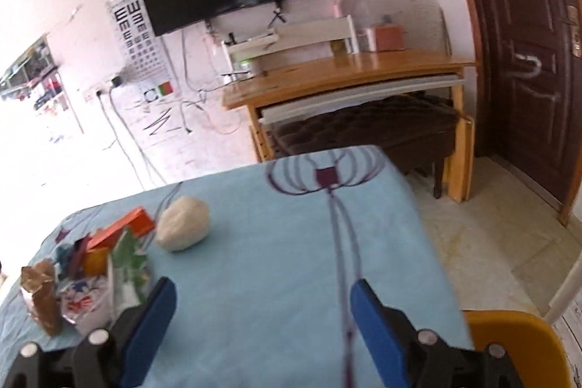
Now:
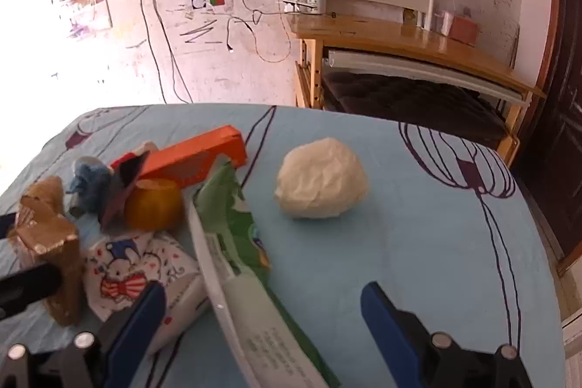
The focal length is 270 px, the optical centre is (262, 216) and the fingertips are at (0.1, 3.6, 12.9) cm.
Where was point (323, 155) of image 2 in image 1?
[176, 209]
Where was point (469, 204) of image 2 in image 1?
[314, 203]
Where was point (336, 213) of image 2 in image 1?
[191, 242]
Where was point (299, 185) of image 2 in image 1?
[163, 231]
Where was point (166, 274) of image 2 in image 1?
[99, 294]
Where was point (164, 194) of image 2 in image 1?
[100, 254]
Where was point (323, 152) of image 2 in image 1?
[176, 207]
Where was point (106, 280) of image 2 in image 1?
[71, 303]
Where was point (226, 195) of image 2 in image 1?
[130, 247]
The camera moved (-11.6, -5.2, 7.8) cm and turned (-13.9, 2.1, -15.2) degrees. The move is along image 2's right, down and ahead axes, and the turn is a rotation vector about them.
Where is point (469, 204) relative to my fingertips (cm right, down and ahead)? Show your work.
Same point in image 1: (314, 203)
Lens distortion: too large to triangulate
Depth by eye: about 17.0 cm
Right of the camera: about 16.7 cm
Down from the camera: about -0.9 cm
From the fingertips = (right, down, depth) - fingertips = (16.7, -0.9, 17.0) - (0.1, 3.6, 12.9) = (16.6, -4.5, 4.1) cm
If I closed now, would that point be between the fingertips? no
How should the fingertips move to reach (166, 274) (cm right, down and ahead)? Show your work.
Same point in image 1: (99, 294)
Lens distortion: significant, but it mostly cancels in the depth
With the camera's turn undone = (99, 294) rotated by (13.9, -2.1, 15.2) degrees = (82, 182)
Parallax in y = 182 - 274 = -92 px
Pixels from centre = 182 - 216 = -34 px
Depth = (focal length * move down - pixels from centre * move ahead) / parallax = (270 * (-5.2) - (-34) * 7.8) / (-92) = (-1404 - (-265.2)) / (-92) = -1138.8 / (-92) = 12.4 cm
Right of the camera: about -4.7 cm
Down from the camera: about 2.8 cm
From the fingertips = (right, down, depth) - fingertips = (-4.7, 2.8, 12.4) - (0.1, 3.6, 12.9) = (-4.8, -0.8, -0.5) cm
If I closed now, would that point be between the fingertips? maybe
